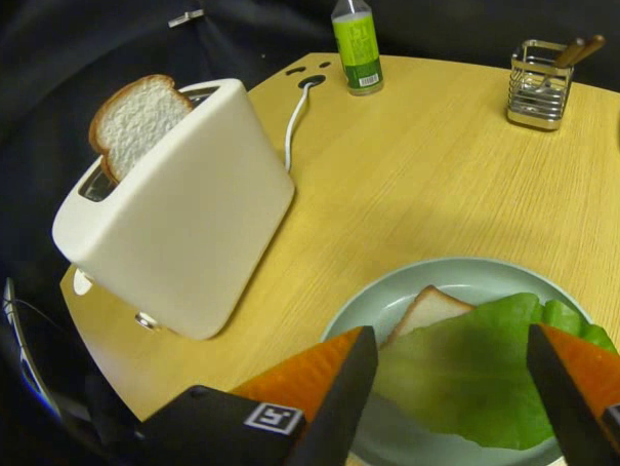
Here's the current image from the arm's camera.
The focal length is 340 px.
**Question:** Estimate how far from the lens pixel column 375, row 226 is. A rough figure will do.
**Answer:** 0.32 m

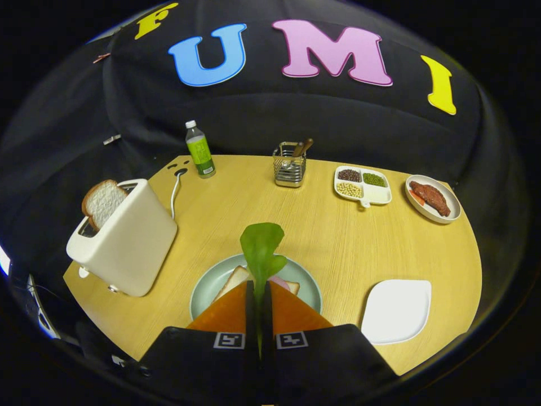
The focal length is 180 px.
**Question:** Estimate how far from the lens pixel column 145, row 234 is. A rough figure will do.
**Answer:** 0.27 m

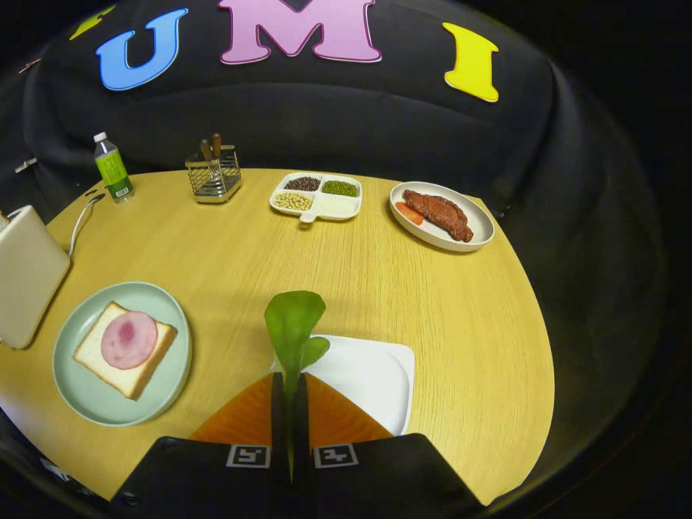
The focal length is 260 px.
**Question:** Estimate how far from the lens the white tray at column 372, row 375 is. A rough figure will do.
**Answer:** 0.23 m

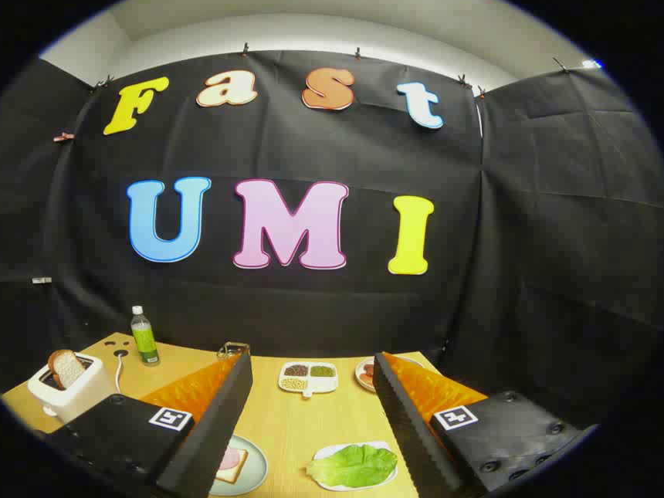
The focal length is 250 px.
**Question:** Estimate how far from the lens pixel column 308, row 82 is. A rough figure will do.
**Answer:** 0.75 m

